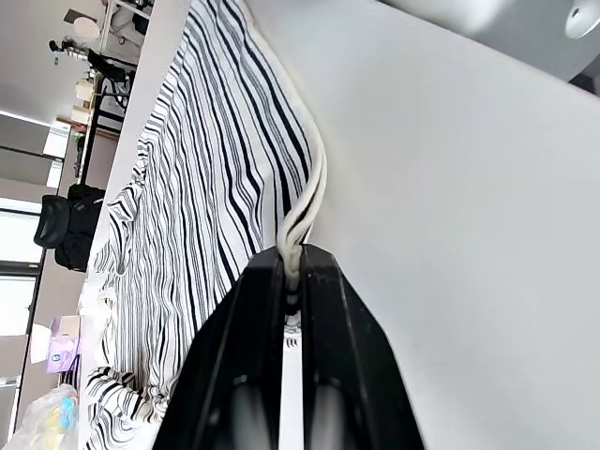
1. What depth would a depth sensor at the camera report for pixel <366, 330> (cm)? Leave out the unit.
6.4
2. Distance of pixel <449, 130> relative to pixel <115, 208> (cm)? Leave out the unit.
55.4
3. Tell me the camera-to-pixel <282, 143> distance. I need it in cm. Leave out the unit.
14.2
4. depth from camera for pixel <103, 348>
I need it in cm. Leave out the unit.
44.2
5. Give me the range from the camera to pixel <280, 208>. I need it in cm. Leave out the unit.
13.2
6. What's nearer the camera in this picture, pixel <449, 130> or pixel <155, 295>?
pixel <449, 130>
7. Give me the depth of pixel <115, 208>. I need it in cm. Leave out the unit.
50.0
